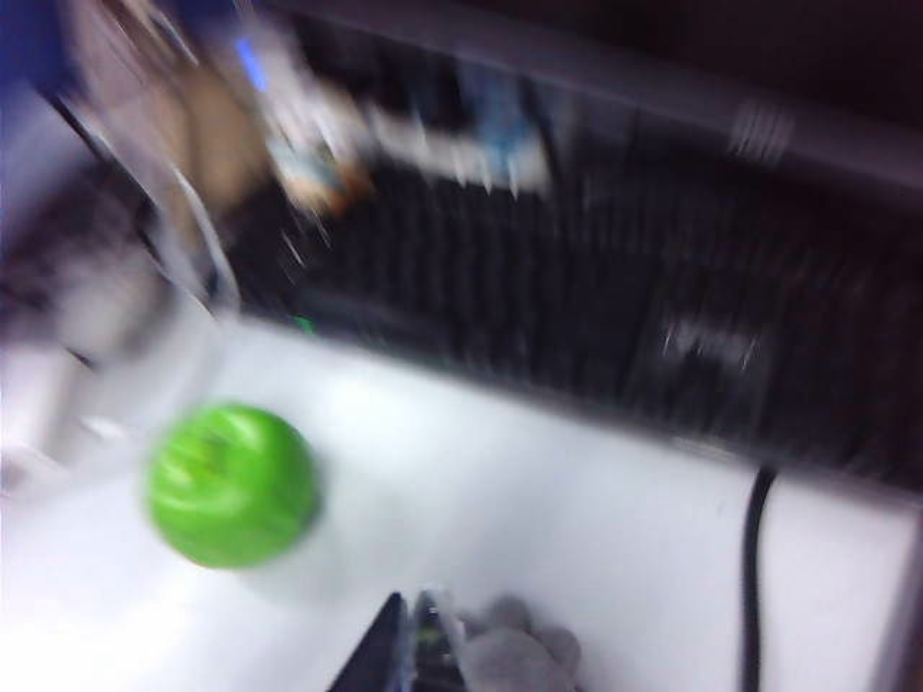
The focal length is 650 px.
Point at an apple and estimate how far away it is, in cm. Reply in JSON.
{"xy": [231, 485], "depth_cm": 30.8}
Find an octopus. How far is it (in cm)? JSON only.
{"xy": [515, 661], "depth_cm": 27.6}
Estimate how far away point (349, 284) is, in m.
0.410
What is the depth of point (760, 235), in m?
0.366
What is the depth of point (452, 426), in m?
0.390
